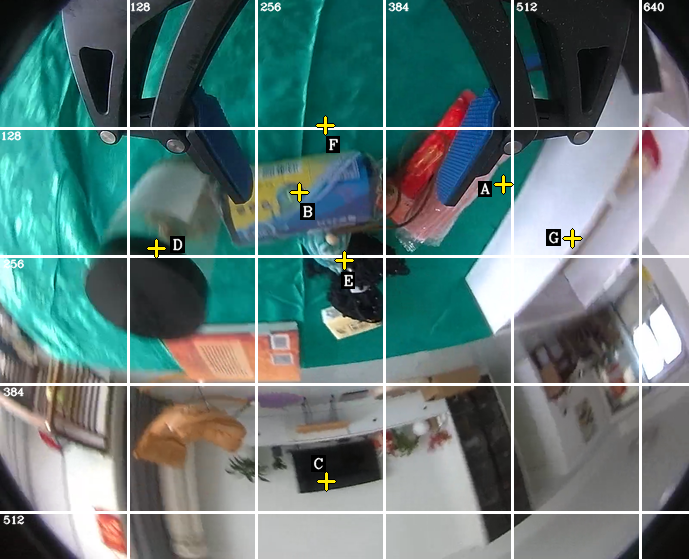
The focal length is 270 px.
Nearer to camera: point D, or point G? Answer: point D
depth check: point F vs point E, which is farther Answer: point E
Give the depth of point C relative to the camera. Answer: 79.8 inches
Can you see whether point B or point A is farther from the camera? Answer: point A
